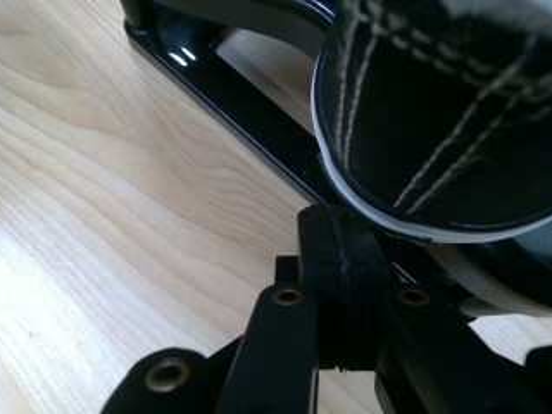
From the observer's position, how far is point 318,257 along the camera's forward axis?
8.7 cm

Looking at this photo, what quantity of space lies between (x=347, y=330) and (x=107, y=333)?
157 millimetres

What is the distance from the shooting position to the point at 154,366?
0.06 metres

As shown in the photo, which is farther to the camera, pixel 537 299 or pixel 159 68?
pixel 159 68

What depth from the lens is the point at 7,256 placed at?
204 millimetres

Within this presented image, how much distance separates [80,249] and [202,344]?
83 millimetres

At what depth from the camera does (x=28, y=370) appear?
0.19 m

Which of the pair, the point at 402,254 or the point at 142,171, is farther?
the point at 142,171

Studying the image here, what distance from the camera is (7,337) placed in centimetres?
19.4

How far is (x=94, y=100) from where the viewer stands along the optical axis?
0.759 ft

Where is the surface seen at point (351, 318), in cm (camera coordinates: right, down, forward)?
(1.7, 2.4, 8.2)

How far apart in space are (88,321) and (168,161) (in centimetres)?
9.5

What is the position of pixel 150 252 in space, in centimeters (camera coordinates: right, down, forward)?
(-6.8, 2.5, 20.9)

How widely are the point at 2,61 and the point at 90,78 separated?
0.05m

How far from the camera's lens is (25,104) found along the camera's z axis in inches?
8.99

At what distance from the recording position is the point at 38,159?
0.721 ft

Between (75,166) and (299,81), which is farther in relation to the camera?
(299,81)
